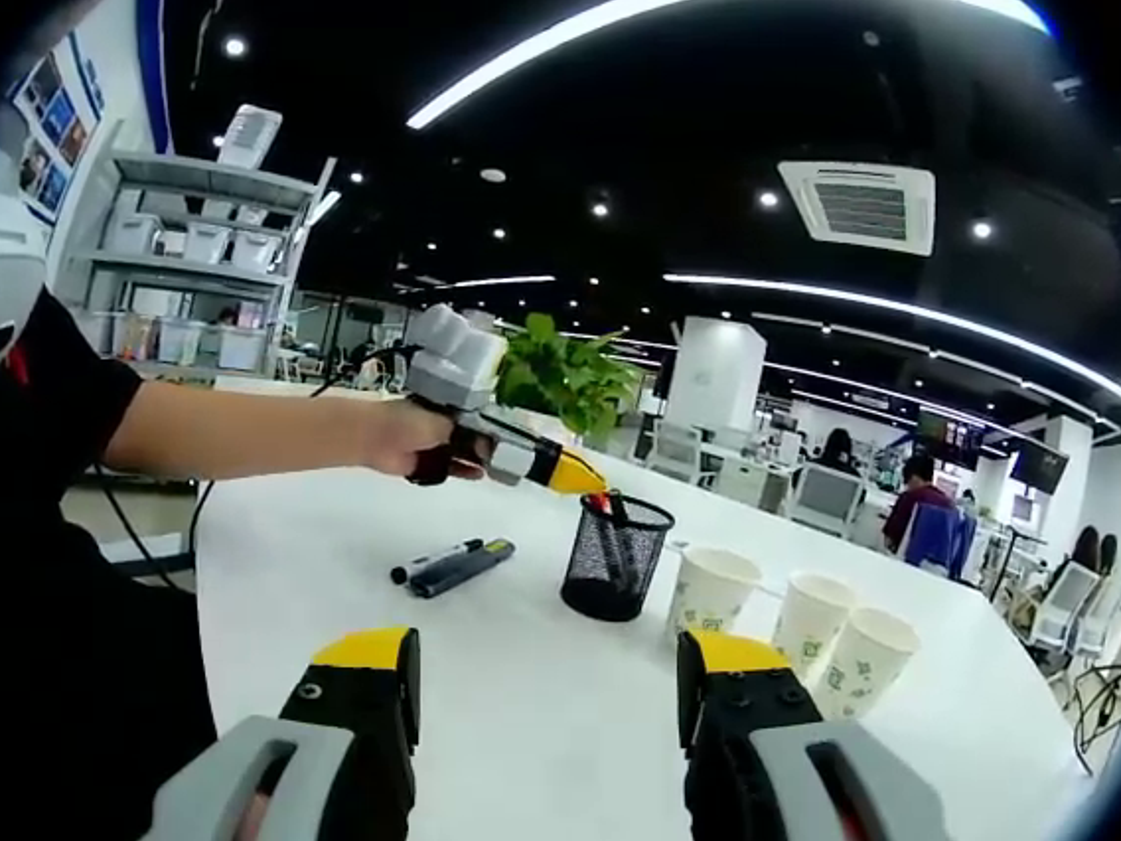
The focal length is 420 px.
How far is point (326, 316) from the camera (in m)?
4.652
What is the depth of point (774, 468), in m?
3.035
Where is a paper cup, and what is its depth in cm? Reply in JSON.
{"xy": [715, 585], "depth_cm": 28.5}
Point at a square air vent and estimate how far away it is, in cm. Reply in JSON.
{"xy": [851, 202], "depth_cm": 158.1}
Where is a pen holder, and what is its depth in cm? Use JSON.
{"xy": [614, 555], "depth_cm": 33.9}
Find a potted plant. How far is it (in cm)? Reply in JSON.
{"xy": [571, 380], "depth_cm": 77.6}
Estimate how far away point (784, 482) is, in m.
2.938
